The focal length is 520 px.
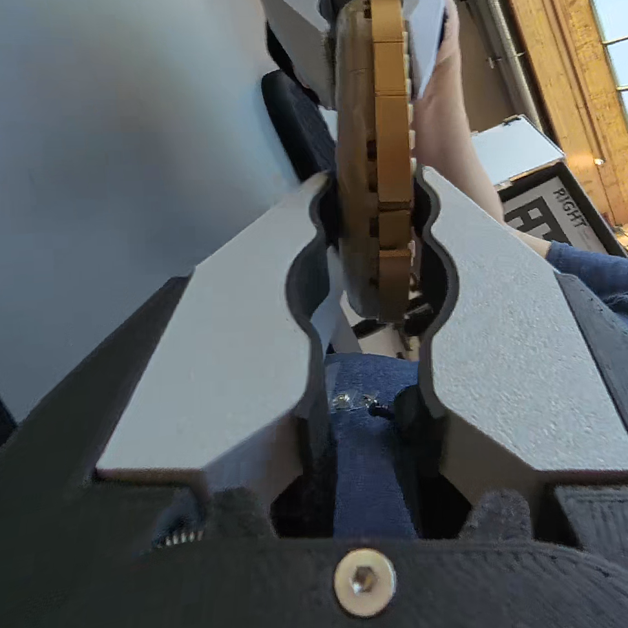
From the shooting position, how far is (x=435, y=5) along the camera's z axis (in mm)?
162

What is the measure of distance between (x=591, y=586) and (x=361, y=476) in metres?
0.210

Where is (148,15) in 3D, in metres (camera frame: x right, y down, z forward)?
(-0.086, -0.161, 0.265)

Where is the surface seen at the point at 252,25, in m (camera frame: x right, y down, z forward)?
(-0.055, -0.269, 0.447)

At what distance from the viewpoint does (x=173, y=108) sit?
259mm

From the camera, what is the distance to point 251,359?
83 millimetres

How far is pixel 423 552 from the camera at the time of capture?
5.7 centimetres

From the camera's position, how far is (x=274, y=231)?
107 millimetres

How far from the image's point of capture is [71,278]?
168mm

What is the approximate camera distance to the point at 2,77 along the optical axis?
16.3 centimetres

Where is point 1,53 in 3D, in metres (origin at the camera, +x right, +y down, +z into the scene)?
(-0.097, -0.084, 0.165)

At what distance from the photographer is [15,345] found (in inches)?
5.72

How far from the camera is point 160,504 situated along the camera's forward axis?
0.225ft
